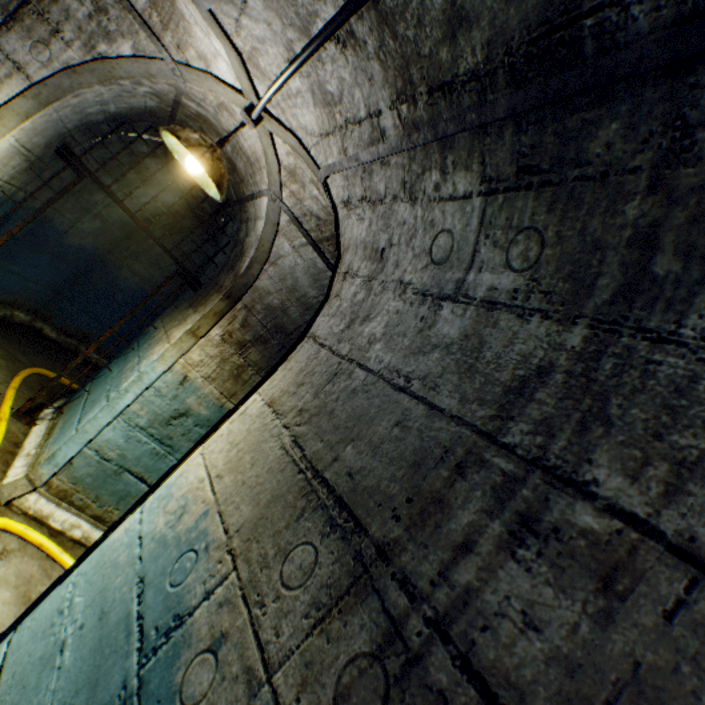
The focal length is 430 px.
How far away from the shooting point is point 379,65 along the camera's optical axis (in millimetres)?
1507

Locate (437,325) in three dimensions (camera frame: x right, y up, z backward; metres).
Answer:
(0.26, 0.08, -1.29)

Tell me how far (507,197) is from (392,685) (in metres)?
1.14

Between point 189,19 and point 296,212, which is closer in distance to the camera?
point 189,19

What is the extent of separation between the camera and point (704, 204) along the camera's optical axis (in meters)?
0.76

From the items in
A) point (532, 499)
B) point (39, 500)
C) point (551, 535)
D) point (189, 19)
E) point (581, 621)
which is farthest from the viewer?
point (39, 500)

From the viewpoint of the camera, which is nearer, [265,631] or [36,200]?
[265,631]

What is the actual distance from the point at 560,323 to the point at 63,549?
3.68 metres

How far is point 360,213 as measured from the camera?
76.0 inches

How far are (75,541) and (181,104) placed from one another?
3.50 metres

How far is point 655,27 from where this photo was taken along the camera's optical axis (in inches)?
31.5

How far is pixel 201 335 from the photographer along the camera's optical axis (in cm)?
352

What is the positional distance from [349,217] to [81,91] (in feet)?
7.63

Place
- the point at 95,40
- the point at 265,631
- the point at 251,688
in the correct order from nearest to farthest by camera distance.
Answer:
the point at 251,688
the point at 265,631
the point at 95,40

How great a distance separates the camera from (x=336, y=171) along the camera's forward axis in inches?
81.2

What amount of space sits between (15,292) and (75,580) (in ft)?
18.4

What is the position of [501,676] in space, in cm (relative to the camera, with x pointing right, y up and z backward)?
(22, -49, -64)

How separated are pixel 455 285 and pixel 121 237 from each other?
6.78m

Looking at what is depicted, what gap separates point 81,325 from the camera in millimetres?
6957

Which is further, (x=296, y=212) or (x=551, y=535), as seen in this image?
(x=296, y=212)

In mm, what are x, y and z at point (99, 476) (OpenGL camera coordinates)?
(-2041, -1001, -3419)

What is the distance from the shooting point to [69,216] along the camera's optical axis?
5.43m

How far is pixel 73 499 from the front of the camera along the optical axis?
337 cm
